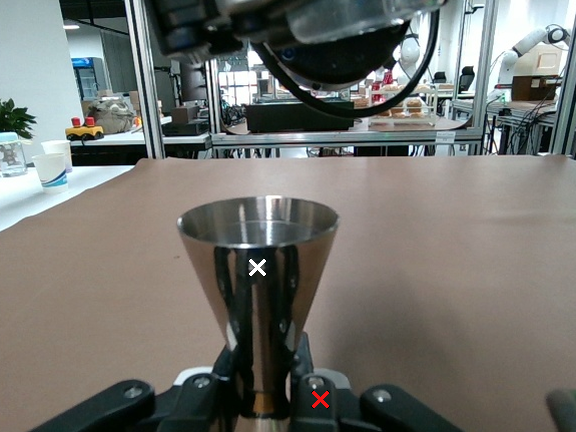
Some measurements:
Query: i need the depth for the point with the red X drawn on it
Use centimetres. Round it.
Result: 11 centimeters
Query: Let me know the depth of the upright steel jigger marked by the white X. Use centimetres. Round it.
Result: 10 centimeters
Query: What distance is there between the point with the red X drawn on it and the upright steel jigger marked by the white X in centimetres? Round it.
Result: 4 centimeters
